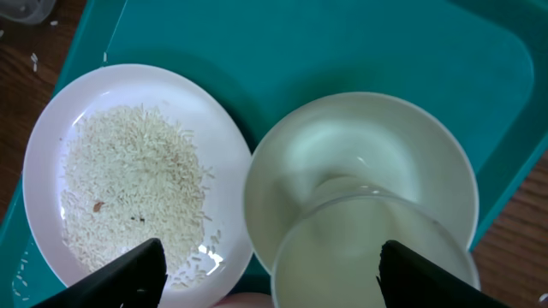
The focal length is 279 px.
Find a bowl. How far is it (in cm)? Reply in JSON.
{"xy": [359, 154], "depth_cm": 17.9}
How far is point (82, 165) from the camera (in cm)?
21.6
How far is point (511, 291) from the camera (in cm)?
18.2
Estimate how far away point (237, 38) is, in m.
0.192
